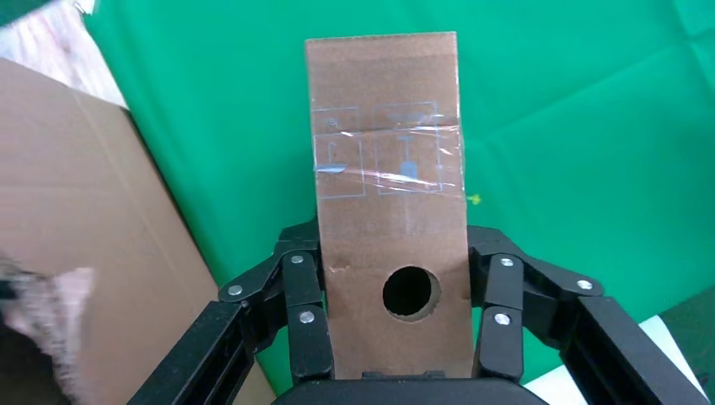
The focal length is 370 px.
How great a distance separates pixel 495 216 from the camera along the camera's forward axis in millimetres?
447

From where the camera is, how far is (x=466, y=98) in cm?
42.8

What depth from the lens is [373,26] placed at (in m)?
0.420

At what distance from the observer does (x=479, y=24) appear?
41.6 centimetres

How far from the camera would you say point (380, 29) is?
0.421 m

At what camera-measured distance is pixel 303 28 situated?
0.419 meters

